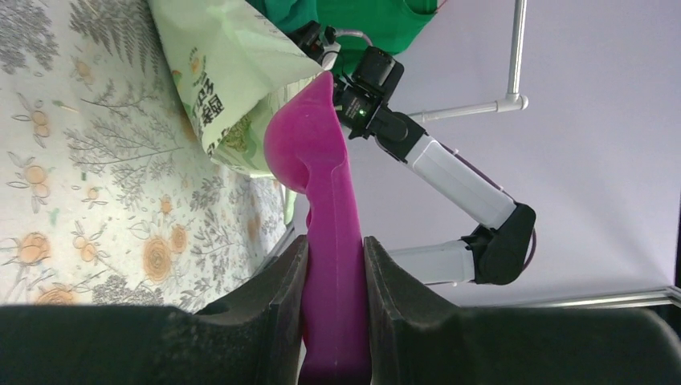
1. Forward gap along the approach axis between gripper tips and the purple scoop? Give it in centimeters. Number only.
4.7
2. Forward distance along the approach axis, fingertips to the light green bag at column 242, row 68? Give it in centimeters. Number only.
18.7
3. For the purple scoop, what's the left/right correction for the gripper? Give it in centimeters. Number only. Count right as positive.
-1.6
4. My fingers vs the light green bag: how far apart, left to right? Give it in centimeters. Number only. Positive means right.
-8.3
